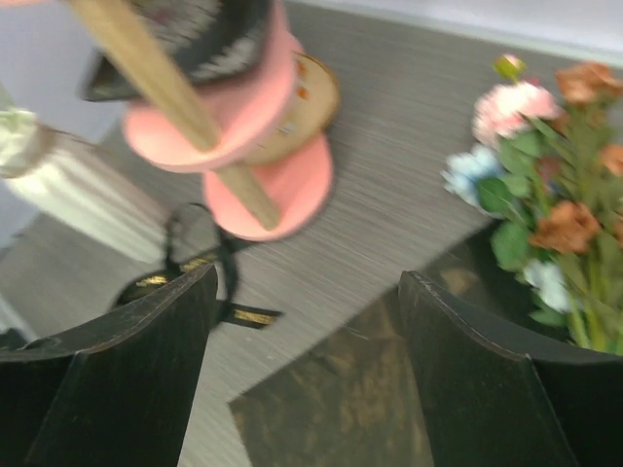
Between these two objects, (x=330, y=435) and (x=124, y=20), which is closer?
(x=124, y=20)

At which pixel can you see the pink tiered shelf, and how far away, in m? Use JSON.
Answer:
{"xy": [255, 119], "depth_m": 0.331}

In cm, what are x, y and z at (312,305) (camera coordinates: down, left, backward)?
(8.6, 0.0, -44.9)

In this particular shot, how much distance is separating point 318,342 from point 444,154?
0.28 m

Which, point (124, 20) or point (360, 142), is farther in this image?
point (360, 142)

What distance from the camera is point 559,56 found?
50.1 cm

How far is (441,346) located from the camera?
0.10 m

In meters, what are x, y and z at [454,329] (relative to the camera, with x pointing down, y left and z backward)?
(0.024, -0.034, -0.093)

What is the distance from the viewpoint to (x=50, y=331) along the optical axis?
21.21 inches

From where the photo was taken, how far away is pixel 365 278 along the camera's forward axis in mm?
444

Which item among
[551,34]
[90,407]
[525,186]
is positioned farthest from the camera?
[551,34]

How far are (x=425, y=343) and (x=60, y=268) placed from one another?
630 mm

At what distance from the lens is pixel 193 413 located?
0.44 meters

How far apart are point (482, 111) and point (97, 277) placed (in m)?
0.56

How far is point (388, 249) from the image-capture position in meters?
0.45

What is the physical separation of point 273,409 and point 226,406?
5.7 cm

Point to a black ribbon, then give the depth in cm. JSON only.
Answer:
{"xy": [230, 270], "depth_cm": 49.1}

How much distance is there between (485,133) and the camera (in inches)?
16.22

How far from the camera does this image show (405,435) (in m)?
0.37
